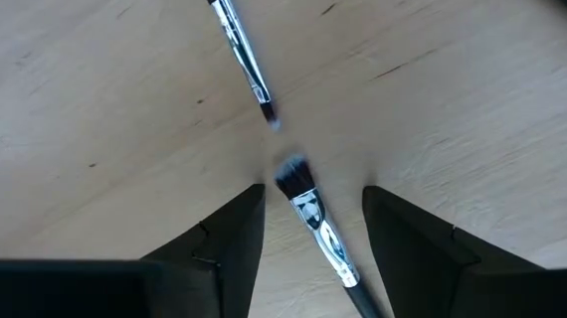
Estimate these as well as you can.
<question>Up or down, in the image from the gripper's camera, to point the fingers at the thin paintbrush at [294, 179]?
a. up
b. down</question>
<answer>a</answer>
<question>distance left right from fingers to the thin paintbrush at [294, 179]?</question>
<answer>0.7 cm left</answer>
